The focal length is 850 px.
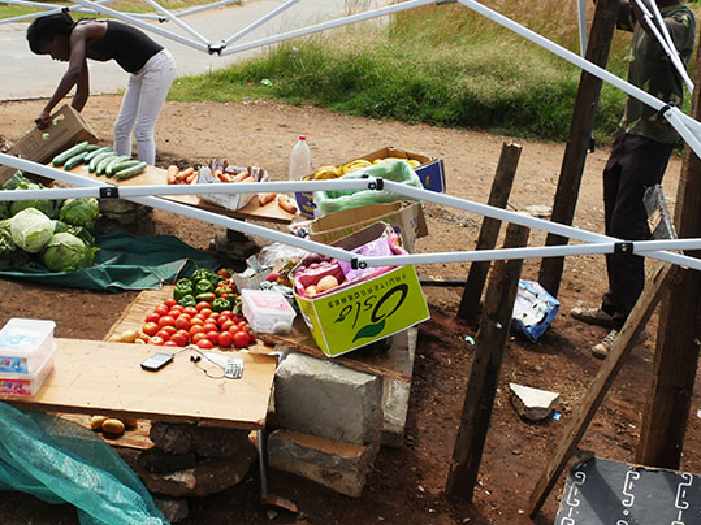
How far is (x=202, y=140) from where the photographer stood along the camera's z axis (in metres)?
10.5

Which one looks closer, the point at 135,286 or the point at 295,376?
the point at 295,376

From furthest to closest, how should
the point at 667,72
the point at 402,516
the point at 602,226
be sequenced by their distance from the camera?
the point at 602,226, the point at 667,72, the point at 402,516

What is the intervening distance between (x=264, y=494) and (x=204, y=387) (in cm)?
58

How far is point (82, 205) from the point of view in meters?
6.85

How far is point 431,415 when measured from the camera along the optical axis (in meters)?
5.11

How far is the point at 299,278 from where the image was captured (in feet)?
15.8

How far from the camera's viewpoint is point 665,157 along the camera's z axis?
19.1 feet

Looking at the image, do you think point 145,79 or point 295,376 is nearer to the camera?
point 295,376

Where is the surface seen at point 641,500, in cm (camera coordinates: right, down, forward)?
(119, 98, 367)

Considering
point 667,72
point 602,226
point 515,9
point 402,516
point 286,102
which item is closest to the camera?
point 402,516

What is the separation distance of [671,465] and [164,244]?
4.38 m

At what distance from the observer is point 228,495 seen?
4.15m

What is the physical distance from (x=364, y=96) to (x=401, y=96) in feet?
1.86

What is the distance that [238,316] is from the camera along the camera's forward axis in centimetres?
505

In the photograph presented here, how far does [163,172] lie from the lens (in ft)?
24.4

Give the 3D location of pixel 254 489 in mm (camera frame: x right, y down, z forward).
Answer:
(-477, 1119, 4222)

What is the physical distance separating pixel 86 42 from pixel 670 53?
4862mm

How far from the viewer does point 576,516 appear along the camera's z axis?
12.0 ft

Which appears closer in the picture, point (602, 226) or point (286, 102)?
point (602, 226)

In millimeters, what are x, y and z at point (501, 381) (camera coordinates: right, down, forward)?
(952, 755, 5584)

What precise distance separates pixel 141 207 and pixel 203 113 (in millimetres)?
5053

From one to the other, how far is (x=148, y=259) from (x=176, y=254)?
0.23 m
